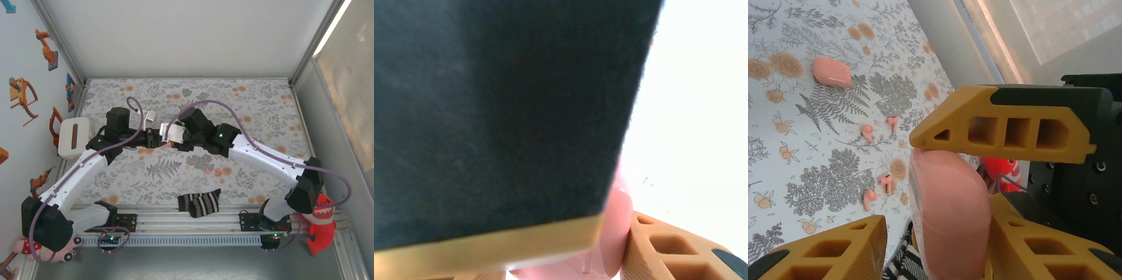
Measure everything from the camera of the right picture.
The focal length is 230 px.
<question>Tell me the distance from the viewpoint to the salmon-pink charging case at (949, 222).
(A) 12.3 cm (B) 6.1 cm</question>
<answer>(B) 6.1 cm</answer>
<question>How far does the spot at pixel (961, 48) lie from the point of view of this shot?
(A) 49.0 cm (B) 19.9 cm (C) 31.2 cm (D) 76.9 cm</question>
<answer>(D) 76.9 cm</answer>
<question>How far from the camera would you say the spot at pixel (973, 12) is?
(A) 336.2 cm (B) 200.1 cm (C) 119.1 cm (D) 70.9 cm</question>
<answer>(D) 70.9 cm</answer>
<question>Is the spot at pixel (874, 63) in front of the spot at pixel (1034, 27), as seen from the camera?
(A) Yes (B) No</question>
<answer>(A) Yes</answer>
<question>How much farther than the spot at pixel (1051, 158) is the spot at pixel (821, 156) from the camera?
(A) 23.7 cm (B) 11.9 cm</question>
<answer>(A) 23.7 cm</answer>
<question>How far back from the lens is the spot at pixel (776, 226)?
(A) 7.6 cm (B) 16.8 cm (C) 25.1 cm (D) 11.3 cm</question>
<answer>(C) 25.1 cm</answer>
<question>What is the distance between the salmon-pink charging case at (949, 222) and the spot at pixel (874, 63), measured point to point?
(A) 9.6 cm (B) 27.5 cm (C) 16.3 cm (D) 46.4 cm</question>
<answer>(D) 46.4 cm</answer>
